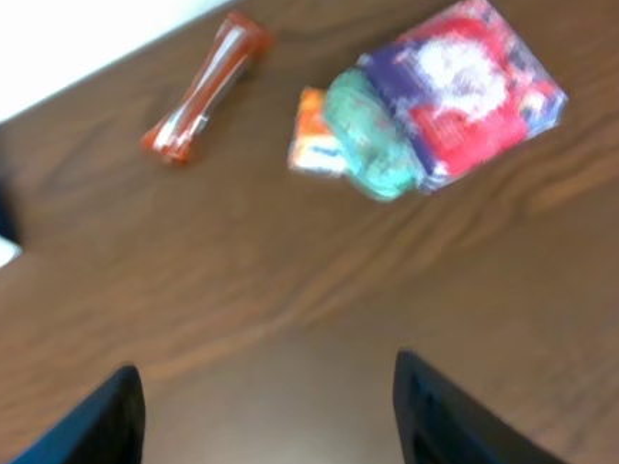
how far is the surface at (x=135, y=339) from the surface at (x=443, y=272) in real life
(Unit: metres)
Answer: Looks like 0.295 metres.
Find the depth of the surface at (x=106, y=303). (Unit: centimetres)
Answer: 44.5 centimetres, roughly.
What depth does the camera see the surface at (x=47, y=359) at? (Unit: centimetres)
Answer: Close to 43.7 centimetres.
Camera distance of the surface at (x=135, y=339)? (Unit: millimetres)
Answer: 435 millimetres.
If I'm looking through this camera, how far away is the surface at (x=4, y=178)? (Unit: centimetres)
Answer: 48.6 centimetres.
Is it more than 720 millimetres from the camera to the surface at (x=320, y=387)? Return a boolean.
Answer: False
